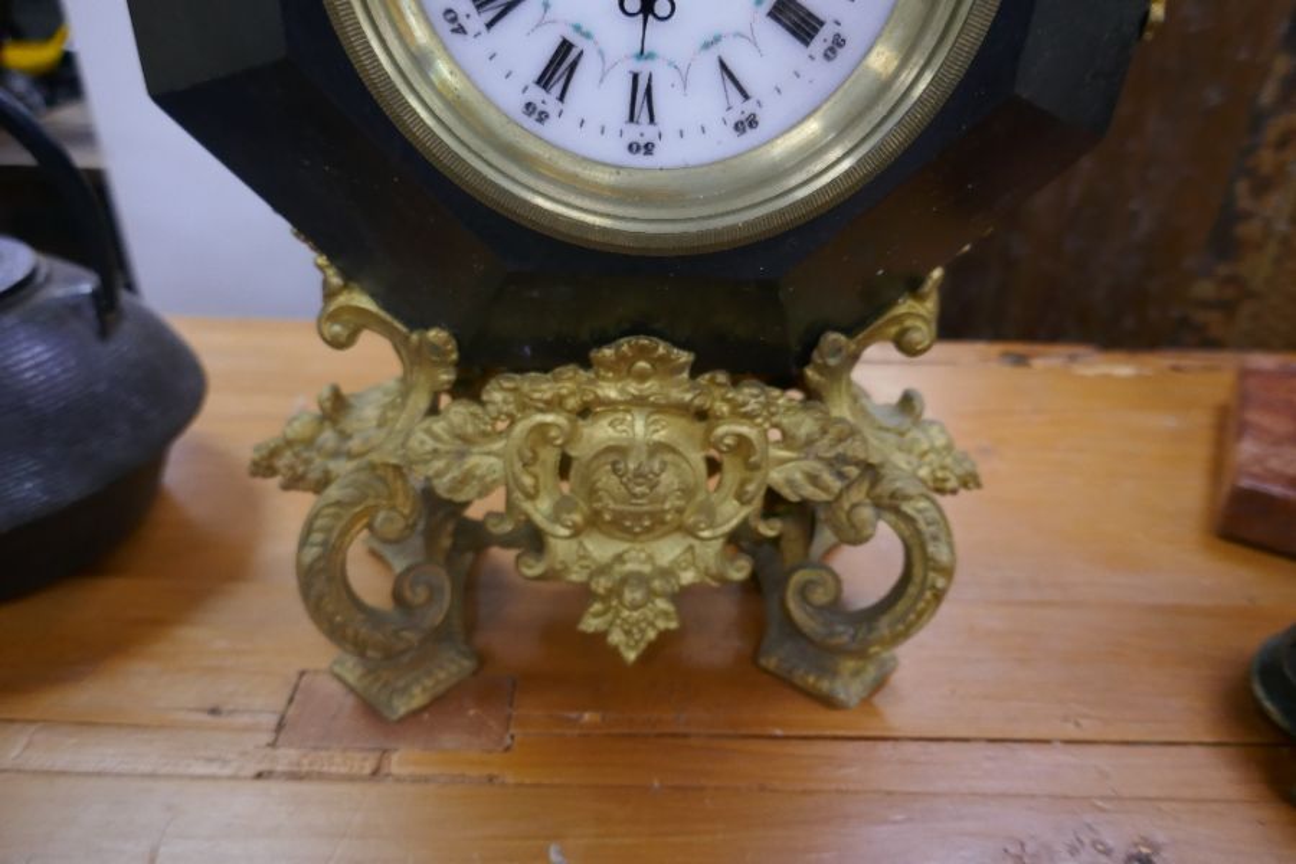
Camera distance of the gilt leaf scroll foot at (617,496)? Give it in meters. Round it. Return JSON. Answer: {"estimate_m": 0.35}
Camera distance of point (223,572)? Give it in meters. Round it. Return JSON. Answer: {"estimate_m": 0.41}
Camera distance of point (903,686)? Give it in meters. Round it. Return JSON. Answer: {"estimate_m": 0.39}
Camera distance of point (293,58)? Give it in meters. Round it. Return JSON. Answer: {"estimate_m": 0.30}
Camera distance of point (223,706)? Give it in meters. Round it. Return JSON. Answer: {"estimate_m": 0.37}
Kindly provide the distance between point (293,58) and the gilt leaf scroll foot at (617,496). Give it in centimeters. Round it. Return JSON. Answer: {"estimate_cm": 12}
